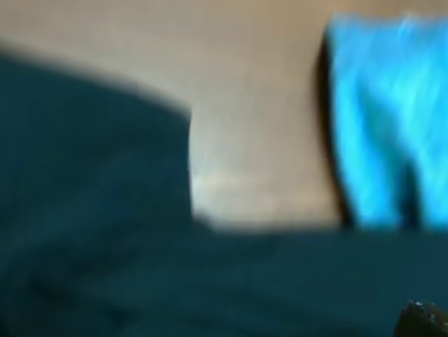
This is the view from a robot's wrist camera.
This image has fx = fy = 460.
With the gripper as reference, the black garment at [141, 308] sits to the left.
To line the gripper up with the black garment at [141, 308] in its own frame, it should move 0.03 m to the left and 0.17 m down.
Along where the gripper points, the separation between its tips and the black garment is 0.17 m.
